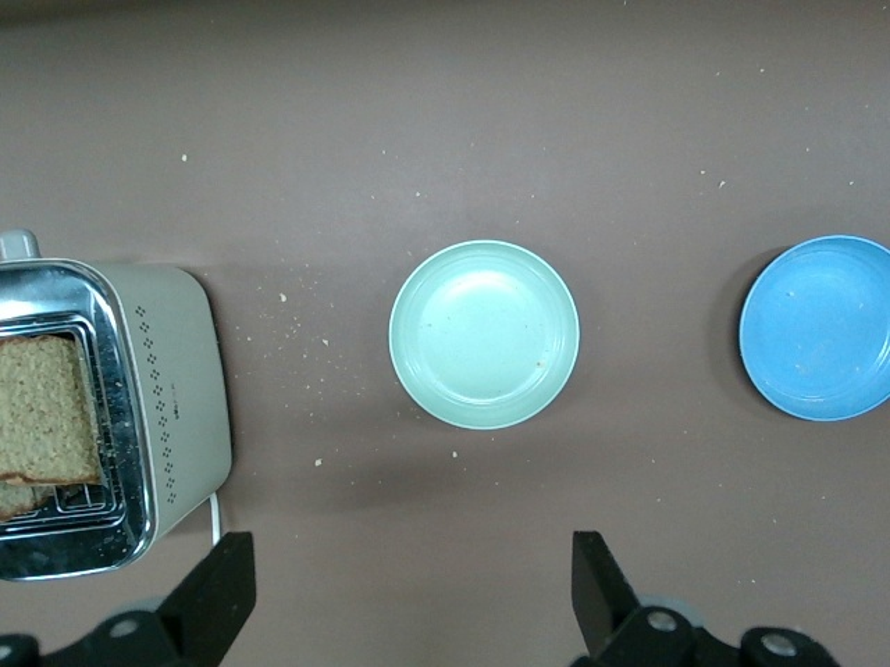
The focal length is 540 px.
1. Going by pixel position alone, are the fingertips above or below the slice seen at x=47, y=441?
Below.
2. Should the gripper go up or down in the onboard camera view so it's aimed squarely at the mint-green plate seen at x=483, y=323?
Up.
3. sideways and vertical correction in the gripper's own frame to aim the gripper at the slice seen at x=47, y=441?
Left by 285 mm, down by 32 mm.
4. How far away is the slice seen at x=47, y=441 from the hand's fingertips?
365 mm.
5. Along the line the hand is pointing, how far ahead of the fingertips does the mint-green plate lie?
419 mm.
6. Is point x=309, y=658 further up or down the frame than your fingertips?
Down.
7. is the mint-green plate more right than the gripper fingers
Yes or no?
Yes.
